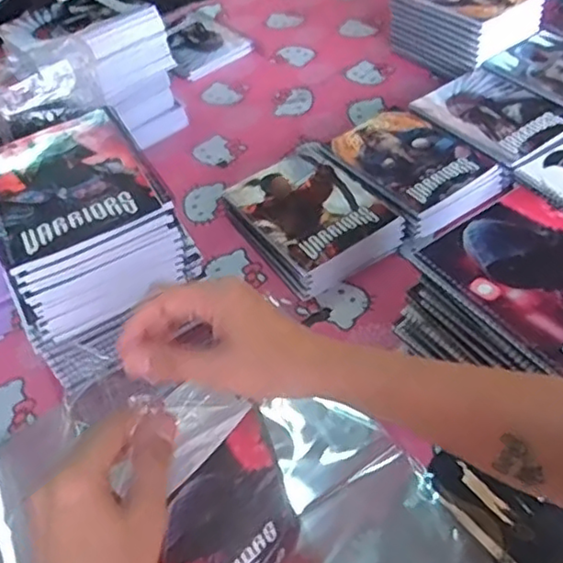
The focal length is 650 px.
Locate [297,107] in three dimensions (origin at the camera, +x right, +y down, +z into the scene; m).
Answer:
(0.027, -0.307, 1.129)

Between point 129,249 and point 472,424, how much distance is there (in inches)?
14.93

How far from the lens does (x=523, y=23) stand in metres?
1.069

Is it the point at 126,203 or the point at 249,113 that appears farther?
the point at 249,113

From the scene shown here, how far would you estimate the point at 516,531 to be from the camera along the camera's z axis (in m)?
0.618

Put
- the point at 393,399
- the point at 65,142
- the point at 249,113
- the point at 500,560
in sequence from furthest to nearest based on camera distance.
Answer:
1. the point at 249,113
2. the point at 65,142
3. the point at 500,560
4. the point at 393,399

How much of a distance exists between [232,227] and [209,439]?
49.0 centimetres

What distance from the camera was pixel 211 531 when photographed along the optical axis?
0.530 meters

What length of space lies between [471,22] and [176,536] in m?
0.895

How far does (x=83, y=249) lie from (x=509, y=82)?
0.735m

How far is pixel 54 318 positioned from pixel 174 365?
0.313m

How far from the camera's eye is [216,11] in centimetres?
137.0

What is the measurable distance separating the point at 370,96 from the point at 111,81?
1.472ft

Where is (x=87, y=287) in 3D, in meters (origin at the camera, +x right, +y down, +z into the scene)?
(-0.195, 0.005, 0.655)

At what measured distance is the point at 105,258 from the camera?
25.15 inches

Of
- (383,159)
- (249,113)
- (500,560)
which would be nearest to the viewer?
(500,560)

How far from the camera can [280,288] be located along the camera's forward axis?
0.838m

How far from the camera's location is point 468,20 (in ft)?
3.373

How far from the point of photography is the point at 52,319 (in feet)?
2.186

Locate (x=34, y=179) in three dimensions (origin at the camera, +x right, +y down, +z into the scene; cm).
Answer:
(-25.7, -10.6, 67.0)

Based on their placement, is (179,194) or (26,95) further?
(179,194)

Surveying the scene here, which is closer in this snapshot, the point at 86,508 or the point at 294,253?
the point at 86,508

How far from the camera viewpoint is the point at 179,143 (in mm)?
1103
